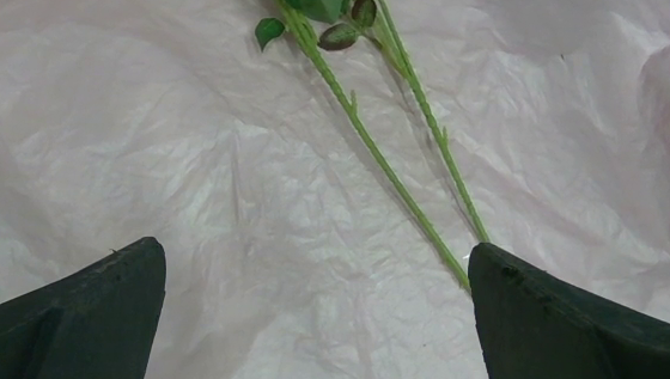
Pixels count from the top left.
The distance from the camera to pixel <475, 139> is 36.8 centimetres.
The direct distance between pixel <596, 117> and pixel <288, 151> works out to 23.8 centimetres.
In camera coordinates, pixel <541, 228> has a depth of 36.5 centimetres.
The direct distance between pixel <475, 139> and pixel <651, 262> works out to 15.4 centimetres.
